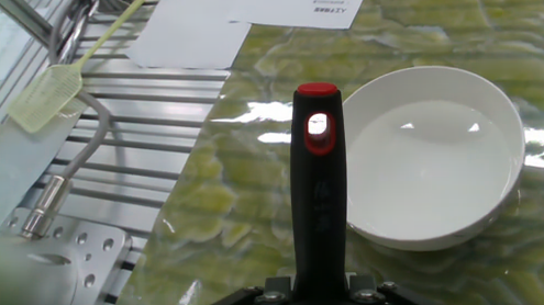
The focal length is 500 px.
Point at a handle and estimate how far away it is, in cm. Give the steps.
Location: (318, 148)
Endpoints: (292, 192), (345, 190)
Apparent span = √((345 - 292)² + (192 - 190)²) = 53 px
Actual span ≈ 1.9 cm
Depth = focal length × actual span / apparent span = 500 × 1.9 / 53 = 17.9 cm
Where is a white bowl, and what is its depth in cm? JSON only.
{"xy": [434, 130], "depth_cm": 50.9}
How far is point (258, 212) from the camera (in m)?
0.564
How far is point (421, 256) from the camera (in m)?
0.475
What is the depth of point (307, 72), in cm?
65.5
